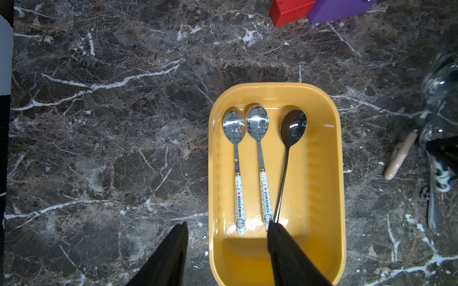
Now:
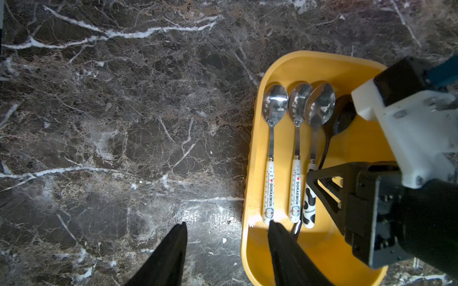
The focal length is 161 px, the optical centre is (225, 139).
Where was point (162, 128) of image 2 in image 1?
[142, 159]
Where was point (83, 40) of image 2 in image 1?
[73, 95]
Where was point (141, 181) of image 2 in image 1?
[128, 207]
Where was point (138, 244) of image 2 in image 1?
[129, 265]
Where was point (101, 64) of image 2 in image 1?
[89, 112]
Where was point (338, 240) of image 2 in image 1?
[312, 241]
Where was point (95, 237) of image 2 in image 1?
[92, 263]
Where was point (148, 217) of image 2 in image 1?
[136, 239]
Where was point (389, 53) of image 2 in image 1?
[333, 66]
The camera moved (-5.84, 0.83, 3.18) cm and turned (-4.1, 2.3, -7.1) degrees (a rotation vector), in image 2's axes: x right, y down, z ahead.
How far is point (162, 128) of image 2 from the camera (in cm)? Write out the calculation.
Same point in image 1: (142, 159)
Lens distortion: small
With the camera's turn undone = (142, 159) rotated by (4.1, -2.3, 7.1) degrees = (133, 137)
Shift in x = 133 - 162 = -29 px
Pixels from centre = 133 - 225 = -92 px
Depth = (focal length * move right - pixels from centre * move ahead) / shift = (161 * (-5.84) - (-92) * 3.18) / (-29) = (-940.24 - (-292.56)) / (-29) = -647.68 / (-29) = 22.3 cm
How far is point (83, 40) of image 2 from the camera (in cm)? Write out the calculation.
Same point in image 1: (73, 95)
Lens distortion: small, but non-square pixels can throw off triangulation
Depth by eye ~ 21.6 cm
